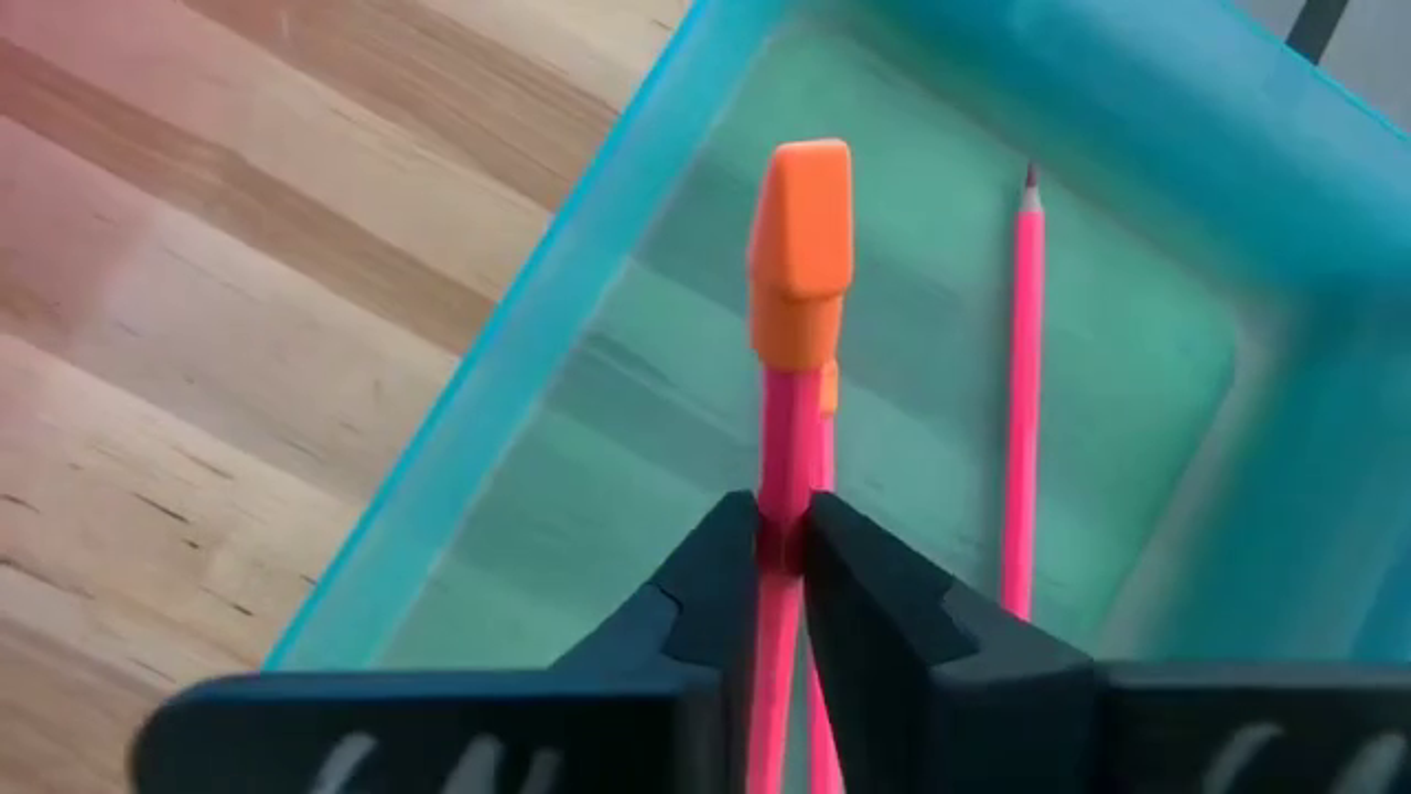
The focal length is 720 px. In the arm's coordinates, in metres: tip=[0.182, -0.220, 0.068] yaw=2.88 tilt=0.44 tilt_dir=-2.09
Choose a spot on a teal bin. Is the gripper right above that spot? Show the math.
Teal bin: pixel (552, 309)
Going straight down, the gripper lands at: (722, 488)
Gap right in the image ≈ -0.044 m
Gap up in the image ≈ 0.046 m
Image right, in the arm's axes = (cos(yaw), sin(yaw)) = (cos(2.88), sin(2.88)) = (-0.966, 0.259)
Image up, in the arm's axes = (-sin(yaw), cos(yaw)) = (-0.259, -0.966)
Move = gap right × image right + gap up × image up = -0.044 × (-0.966, 0.259) + 0.046 × (-0.259, -0.966) = (0.031, -0.056) m
New position = tip + move = (0.182, -0.220) + (0.031, -0.056) = (0.213, -0.276) m
Length of the move = √(0.031² + (-0.056)²) = 0.064 m
Lined up (within 0.02 m)? 0.064 ≥ 0.02, so no
